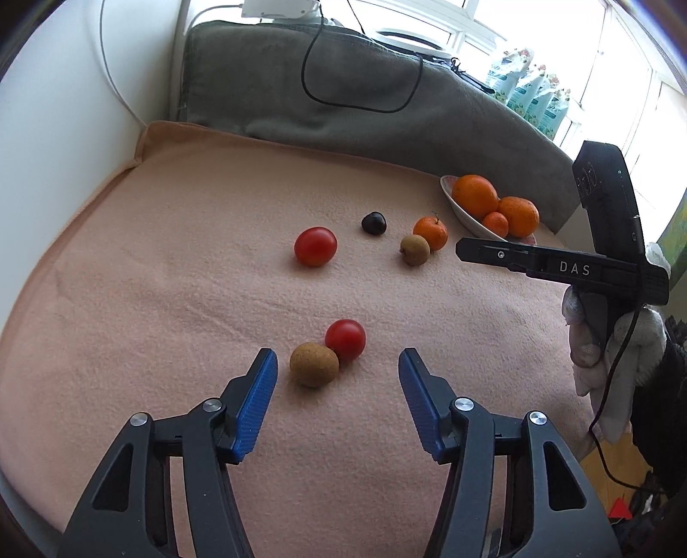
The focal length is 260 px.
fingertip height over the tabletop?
Approximately 2.2 cm.
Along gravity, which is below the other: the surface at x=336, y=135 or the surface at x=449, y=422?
The surface at x=336, y=135.
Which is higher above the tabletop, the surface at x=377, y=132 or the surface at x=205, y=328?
The surface at x=377, y=132.
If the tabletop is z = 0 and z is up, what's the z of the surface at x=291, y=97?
Approximately 8.4 cm.
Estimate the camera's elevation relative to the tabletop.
Approximately 13.8 cm.
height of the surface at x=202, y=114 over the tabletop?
Approximately 5.0 cm.
